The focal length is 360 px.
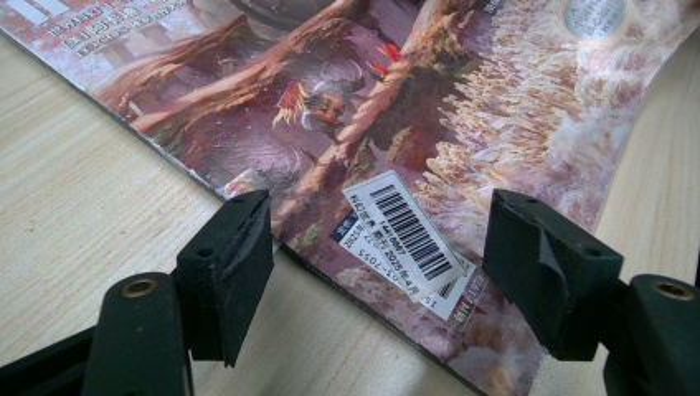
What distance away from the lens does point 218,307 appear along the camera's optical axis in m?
0.062

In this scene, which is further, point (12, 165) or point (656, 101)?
point (656, 101)

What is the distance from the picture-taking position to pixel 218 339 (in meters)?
0.064

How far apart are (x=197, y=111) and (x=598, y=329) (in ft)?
0.427

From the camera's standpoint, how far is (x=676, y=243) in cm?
12.3

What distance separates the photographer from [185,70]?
13.6 cm

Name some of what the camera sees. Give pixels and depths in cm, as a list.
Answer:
- barcode label [408, 235]: 11.4 cm

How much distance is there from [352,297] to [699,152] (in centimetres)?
15.6

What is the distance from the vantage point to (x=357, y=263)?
0.354ft

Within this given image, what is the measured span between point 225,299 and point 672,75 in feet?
0.723

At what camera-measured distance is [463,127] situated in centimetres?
13.5

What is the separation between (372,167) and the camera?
0.404 ft

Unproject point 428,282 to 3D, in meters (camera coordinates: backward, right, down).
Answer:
(-0.107, 0.023, 0.025)

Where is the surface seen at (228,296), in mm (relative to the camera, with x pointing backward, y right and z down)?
(-66, -22, 18)

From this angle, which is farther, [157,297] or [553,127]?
[553,127]

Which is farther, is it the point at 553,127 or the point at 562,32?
the point at 562,32

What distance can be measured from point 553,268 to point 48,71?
183 millimetres

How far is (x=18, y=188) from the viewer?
112 mm
